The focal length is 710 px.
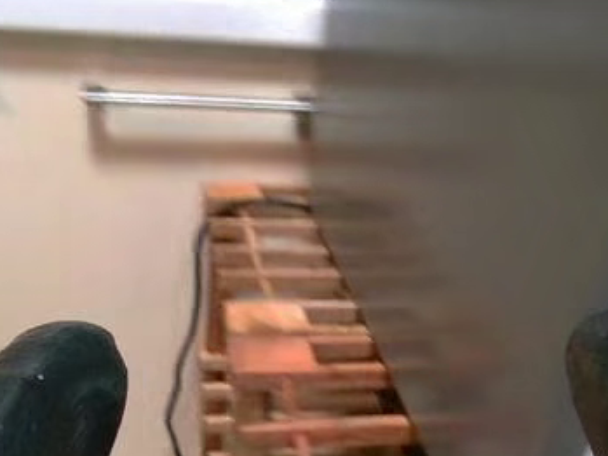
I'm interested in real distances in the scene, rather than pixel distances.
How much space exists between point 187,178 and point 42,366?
0.562 metres

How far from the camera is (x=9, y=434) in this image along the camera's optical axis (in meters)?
0.065

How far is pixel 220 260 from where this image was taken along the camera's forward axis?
54.3 cm

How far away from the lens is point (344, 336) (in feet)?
1.408

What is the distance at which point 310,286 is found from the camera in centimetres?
48.9

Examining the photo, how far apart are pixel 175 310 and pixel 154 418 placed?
0.142m

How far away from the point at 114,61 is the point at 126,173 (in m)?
0.097

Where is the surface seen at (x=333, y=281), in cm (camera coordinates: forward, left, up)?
(50.0, -2.1, -3.8)

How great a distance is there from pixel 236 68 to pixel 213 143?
6.8cm

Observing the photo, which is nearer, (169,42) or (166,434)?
(169,42)

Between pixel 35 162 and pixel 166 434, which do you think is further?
pixel 166 434

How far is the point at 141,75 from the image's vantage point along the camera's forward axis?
0.584 meters

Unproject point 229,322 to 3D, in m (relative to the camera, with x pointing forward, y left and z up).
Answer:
(0.433, 0.046, -0.059)

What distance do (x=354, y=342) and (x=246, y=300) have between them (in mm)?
88

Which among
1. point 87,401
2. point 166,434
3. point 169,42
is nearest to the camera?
point 87,401

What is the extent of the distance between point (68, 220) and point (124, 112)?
0.369 feet

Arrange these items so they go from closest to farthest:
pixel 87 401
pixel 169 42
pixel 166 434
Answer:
pixel 87 401 < pixel 169 42 < pixel 166 434

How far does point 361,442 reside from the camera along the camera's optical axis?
358 millimetres

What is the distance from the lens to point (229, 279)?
50.2 cm

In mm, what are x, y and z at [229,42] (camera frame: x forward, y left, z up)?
(585, 61, 149)

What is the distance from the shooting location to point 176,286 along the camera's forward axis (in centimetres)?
67.8

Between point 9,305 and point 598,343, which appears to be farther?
point 9,305

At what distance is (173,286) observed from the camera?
2.222ft
